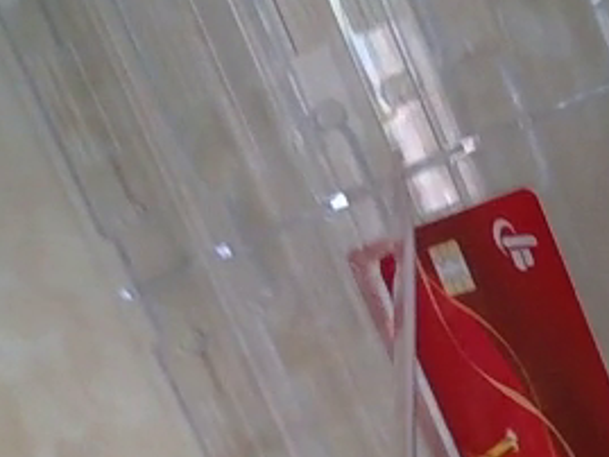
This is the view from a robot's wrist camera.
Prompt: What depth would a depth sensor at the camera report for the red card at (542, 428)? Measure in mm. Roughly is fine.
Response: around 175 mm

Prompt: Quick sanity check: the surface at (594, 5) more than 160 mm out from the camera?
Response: yes

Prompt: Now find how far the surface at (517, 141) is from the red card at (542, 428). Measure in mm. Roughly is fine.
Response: around 109 mm

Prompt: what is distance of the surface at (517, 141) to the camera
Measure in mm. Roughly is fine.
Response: around 260 mm

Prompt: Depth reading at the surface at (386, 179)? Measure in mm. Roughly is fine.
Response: around 253 mm

